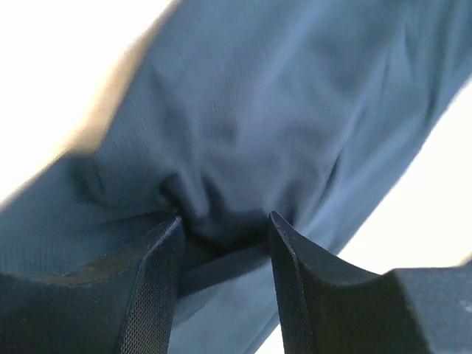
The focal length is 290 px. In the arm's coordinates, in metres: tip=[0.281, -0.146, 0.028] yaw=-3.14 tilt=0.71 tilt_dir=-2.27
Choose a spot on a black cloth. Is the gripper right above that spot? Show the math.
Black cloth: pixel (293, 107)
Where the gripper would land: (214, 207)
Error right in the image ≈ 0.055 m
Error up in the image ≈ 0.051 m
Image right, in the arm's axes = (cos(yaw), sin(yaw)) = (cos(-3.14), sin(-3.14)) = (-1.000, -0.002)
Image up, in the arm's axes = (-sin(yaw), cos(yaw)) = (0.002, -1.000)
Move = error right × image right + error up × image up = 0.055 × (-1.000, -0.002) + 0.051 × (0.002, -1.000) = (-0.055, -0.051) m
Goal = tip + move = (0.281, -0.146) + (-0.055, -0.051) = (0.226, -0.197) m
Distance to move = √((-0.055)² + (-0.051)²) = 0.075 m
Lined up (within 0.02 m)? 0.075 ≥ 0.02, so no
